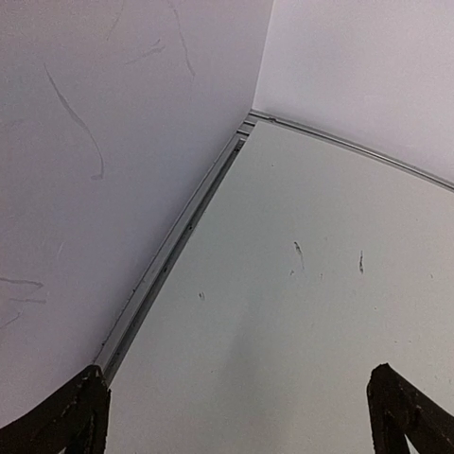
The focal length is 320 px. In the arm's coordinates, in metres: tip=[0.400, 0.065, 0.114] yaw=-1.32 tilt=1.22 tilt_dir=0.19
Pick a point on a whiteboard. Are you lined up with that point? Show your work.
Whiteboard: pixel (328, 265)
Spot straight below the gripper: (212, 428)
Error right in the image ≈ 0.096 m
Error up in the image ≈ 0.140 m
Image right, in the arm's axes = (cos(yaw), sin(yaw)) = (cos(-1.32), sin(-1.32)) = (0.248, -0.969)
Image up, in the arm's axes = (-sin(yaw), cos(yaw)) = (0.969, 0.248)
Move = error right × image right + error up × image up = 0.096 × (0.248, -0.969) + 0.140 × (0.969, 0.248) = (0.159, -0.058) m
Goal = tip + move = (0.400, 0.065) + (0.159, -0.058) = (0.559, 0.007) m
Distance to move = √(0.159² + (-0.058)²) = 0.169 m
Lined up (within 0.02 m)? 0.169 ≥ 0.02, so no
